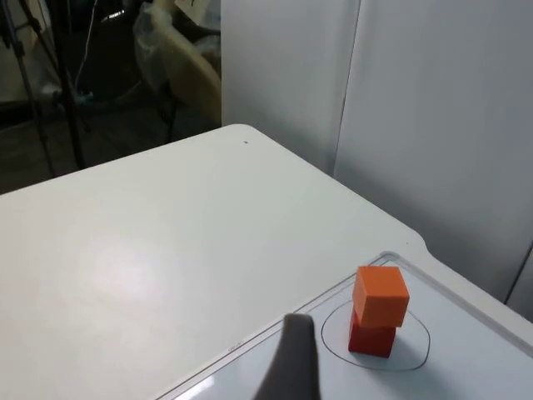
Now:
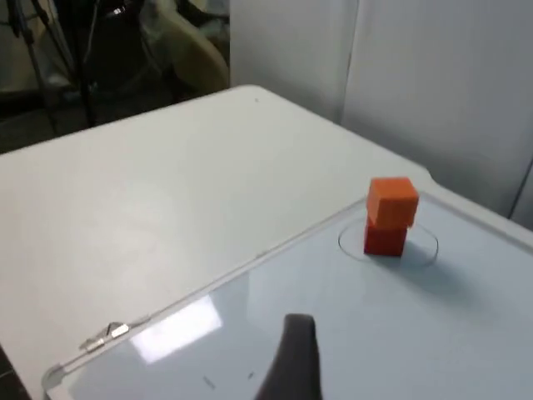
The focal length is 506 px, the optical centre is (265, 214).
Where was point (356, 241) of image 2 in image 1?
[340, 332]
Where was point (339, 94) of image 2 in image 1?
[332, 140]
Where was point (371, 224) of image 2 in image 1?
[356, 321]
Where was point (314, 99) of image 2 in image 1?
[306, 145]
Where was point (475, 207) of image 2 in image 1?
[473, 289]
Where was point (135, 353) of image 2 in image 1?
out of view
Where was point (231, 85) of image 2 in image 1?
[222, 120]
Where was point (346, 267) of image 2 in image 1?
[327, 368]
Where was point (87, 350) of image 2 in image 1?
out of view
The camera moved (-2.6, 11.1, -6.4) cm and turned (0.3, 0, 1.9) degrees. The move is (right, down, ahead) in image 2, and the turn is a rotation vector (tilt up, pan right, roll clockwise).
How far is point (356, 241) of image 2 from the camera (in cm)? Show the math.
In image 1: (340, 332)
Lens distortion: small
With the camera's turn undone = (340, 332) rotated by (-0.3, 0, -1.9) degrees = (344, 332)
Parallax in y = 332 − 241 = 91 px
Pixels from centre = 332 − 214 = 118 px
Depth = (focal length × move down − pixels from centre × move ahead) / parallax = (506 × 11.1 − 118 × (-6.4)) / 91 = (5616.6 − (-755.2)) / 91 = 6371.8 / 91 = 70.0 cm
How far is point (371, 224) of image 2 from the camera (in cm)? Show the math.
In image 1: (356, 321)
Lens distortion: small
With the camera's turn undone = (356, 321) rotated by (-0.3, 0, -1.9) degrees = (360, 321)
Parallax in y = 321 − 224 = 97 px
Pixels from centre = 321 − 214 = 107 px
Depth = (focal length × move down − pixels from centre × move ahead) / parallax = (506 × 11.1 − 107 × (-6.4)) / 97 = (5616.6 − (-684.8)) / 97 = 6301.4 / 97 = 65.0 cm
